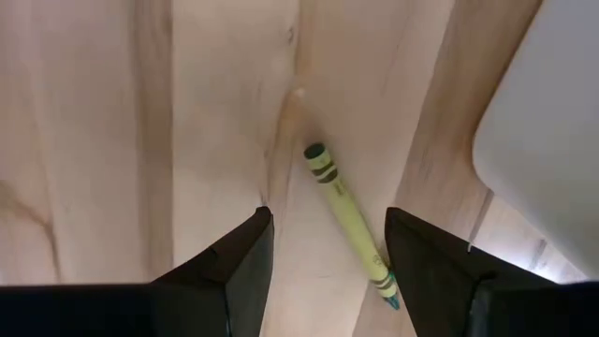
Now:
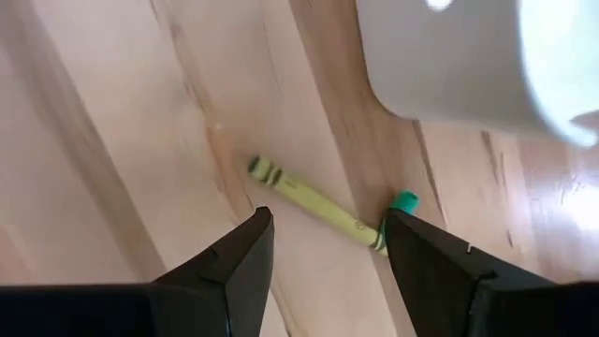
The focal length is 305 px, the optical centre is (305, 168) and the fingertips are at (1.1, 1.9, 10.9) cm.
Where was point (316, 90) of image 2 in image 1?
[419, 112]
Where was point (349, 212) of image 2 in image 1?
[375, 243]
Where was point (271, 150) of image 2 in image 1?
[337, 148]
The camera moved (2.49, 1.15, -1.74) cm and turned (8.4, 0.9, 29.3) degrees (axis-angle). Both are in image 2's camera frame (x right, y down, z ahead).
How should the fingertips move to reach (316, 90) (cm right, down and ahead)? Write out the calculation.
Match in image 1: (419, 112)
Lens distortion: small
Corrected for the turn = (419, 112) rotated by (-8.4, -0.9, -29.3) degrees = (381, 110)
Disparity in x = 381 - 316 = 65 px
Pixels from centre = 381 - 305 = 76 px
Depth = (focal length * move right - pixels from centre * move ahead) / disparity = (305 * 2.49 - 76 * (-1.74)) / 65 = (759.45 - (-132.24)) / 65 = 891.69 / 65 = 13.7 cm
Right of the camera = (x - centre x) * depth / focal length = (316 - 305) * 13.7 / 305 = 0.5 cm
Down from the camera = (y - centre y) * depth / focal length = (90 - 168) * 13.7 / 305 = -3.5 cm
From the fingertips = (right, down, depth) - fingertips = (0.5, -3.5, 13.7) - (1.1, 1.9, 10.9) = (-0.6, -5.4, 2.8) cm
Between the fingers? no
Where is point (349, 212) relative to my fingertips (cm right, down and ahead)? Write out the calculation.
Match in image 1: (375, 243)
Lens distortion: small
Corrected for the turn = (375, 243) rotated by (-8.4, -0.9, -29.3) degrees = (413, 245)
Disparity in x = 413 - 349 = 64 px
Pixels from centre = 413 - 305 = 108 px
Depth = (focal length * move right - pixels from centre * move ahead) / disparity = (305 * 2.49 - 108 * (-1.74)) / 64 = (759.45 - (-187.92)) / 64 = 947.37 / 64 = 14.8 cm
Right of the camera = (x - centre x) * depth / focal length = (349 - 305) * 14.8 / 305 = 2.1 cm
Down from the camera = (y - centre y) * depth / focal length = (212 - 168) * 14.8 / 305 = 2.1 cm
From the fingertips = (right, down, depth) - fingertips = (2.1, 2.1, 14.8) - (1.1, 1.9, 10.9) = (1.0, 0.2, 3.9) cm
Between the fingers? no
